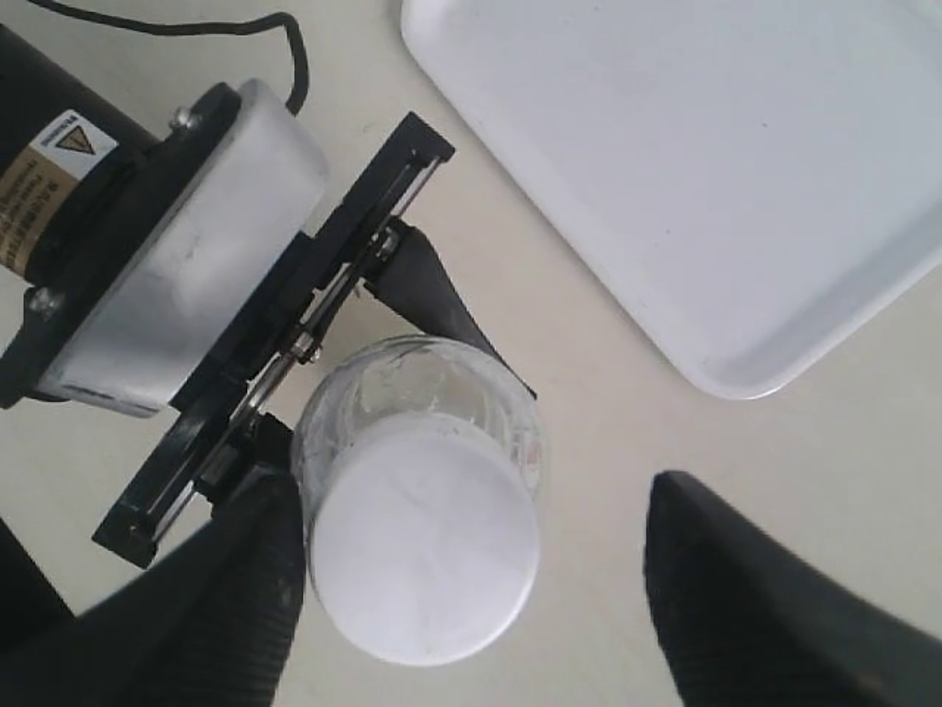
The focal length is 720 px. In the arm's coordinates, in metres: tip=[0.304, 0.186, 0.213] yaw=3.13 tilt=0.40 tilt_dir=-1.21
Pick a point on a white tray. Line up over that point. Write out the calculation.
White tray: pixel (733, 155)
Going straight down, the gripper lands at: (481, 520)
Gap right in the picture ≈ 0.093 m
Gap up in the picture ≈ 0.119 m
Picture right, in the arm's axes = (cos(yaw), sin(yaw)) = (cos(3.13), sin(3.13)) = (-1.000, 0.012)
Picture up, in the arm's axes = (-sin(yaw), cos(yaw)) = (-0.012, -1.000)
Move = gap right × picture right + gap up × picture up = 0.093 × (-1.000, 0.012) + 0.119 × (-0.012, -1.000) = (-0.094, -0.118) m
Goal = tip + move = (0.304, 0.186) + (-0.094, -0.118) = (0.210, 0.068) m
Distance to move = √((-0.094)² + (-0.118)²) = 0.151 m
Lined up to begin with (within 0.02 m)? 0.151 ≥ 0.02, so no
